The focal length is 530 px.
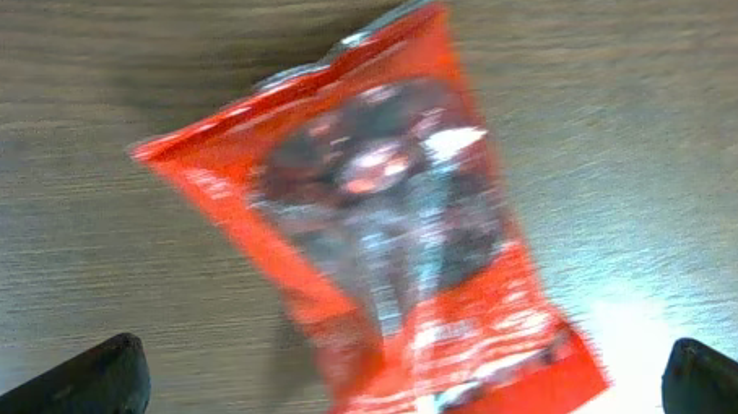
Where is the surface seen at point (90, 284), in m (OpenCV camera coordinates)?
(-0.103, 0.029, 0.205)

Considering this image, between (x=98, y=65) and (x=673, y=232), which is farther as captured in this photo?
(x=673, y=232)

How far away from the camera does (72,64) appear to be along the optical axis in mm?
187

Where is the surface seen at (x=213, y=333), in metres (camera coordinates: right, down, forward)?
(-0.059, 0.049, 0.212)

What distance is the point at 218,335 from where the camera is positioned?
0.695 feet

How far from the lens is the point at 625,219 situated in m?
0.21

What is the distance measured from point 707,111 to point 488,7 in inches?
3.93

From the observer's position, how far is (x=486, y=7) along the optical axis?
18.8 centimetres

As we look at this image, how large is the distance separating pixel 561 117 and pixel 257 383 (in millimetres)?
159

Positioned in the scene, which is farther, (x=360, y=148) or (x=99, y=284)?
(x=99, y=284)

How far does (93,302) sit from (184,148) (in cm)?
7.5

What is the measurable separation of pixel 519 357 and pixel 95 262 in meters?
0.17

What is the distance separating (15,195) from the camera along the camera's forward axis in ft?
0.64

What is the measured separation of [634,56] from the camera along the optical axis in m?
0.20

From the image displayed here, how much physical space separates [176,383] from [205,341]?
0.069 feet

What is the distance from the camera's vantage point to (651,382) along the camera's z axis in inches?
8.91

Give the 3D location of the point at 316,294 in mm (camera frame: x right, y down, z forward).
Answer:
(-18, 31, 194)

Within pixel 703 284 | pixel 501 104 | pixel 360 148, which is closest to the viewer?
pixel 360 148

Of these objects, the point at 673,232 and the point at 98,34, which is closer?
the point at 98,34

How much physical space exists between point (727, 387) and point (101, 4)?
0.671 ft

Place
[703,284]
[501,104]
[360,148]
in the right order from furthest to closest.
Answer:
[703,284], [501,104], [360,148]

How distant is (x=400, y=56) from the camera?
0.18 m

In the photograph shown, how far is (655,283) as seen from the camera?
216 mm
